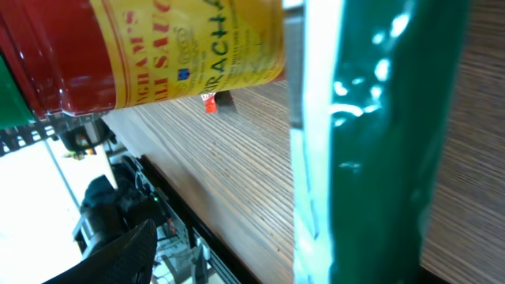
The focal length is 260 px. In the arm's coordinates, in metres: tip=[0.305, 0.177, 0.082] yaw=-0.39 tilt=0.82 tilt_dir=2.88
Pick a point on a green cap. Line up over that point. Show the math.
Green cap: pixel (16, 117)
Spot straight below the gripper: (368, 145)
Gap right in the image ≈ -0.044 m
Gap up in the image ≈ 0.048 m
Image right, in the arm's axes = (cos(yaw), sin(yaw)) = (cos(-0.39), sin(-0.39)) = (0.925, -0.380)
Image up, in the arm's axes = (-sin(yaw), cos(yaw)) = (0.380, 0.925)
Move = gap right · image right + gap up · image up = -0.044 · (0.925, -0.380) + 0.048 · (0.380, 0.925) = (-0.022, 0.061) m
New position = tip + move = (0.305, 0.177) + (-0.022, 0.061) = (0.283, 0.238) m
Length of the move = √((-0.022)² + 0.061²) = 0.065 m
Lined up before the move (within 0.02 m)? 0.065 ≥ 0.02, so no
